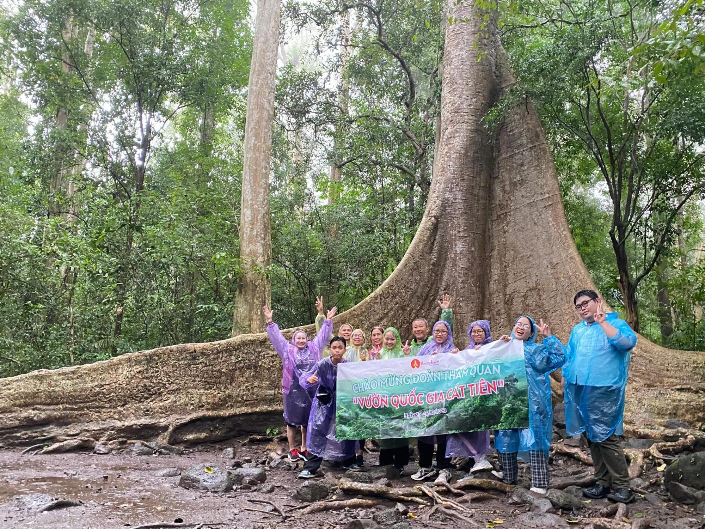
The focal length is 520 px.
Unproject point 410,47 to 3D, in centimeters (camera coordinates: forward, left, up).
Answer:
(1112, -124, 463)

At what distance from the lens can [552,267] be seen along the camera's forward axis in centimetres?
659

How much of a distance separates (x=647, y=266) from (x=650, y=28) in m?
9.04

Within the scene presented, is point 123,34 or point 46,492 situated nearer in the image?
point 46,492

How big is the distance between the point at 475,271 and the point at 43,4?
9.78 m

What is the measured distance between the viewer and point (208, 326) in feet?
30.3

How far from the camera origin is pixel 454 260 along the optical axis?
22.7 feet

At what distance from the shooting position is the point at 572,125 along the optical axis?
357 inches

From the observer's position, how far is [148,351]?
20.0 feet

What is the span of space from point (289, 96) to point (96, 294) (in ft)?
19.3

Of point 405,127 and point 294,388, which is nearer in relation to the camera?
point 294,388

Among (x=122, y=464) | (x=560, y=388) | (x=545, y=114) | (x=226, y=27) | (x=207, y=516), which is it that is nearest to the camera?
(x=207, y=516)

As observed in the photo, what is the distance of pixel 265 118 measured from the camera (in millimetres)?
9117

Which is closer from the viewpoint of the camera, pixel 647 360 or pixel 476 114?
pixel 647 360

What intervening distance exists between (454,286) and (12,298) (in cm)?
674

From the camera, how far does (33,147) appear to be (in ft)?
36.0

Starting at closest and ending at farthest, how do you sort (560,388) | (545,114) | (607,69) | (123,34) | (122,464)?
(122,464), (560,388), (607,69), (545,114), (123,34)

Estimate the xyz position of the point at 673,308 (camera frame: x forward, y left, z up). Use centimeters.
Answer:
(1224, -753, -103)

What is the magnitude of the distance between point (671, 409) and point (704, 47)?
3.48 metres

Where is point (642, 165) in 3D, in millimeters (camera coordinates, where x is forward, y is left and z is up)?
(8977, -4982, 1707)

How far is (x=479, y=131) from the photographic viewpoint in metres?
7.55

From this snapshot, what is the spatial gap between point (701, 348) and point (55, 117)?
14.9m

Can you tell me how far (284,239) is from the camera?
35.4ft
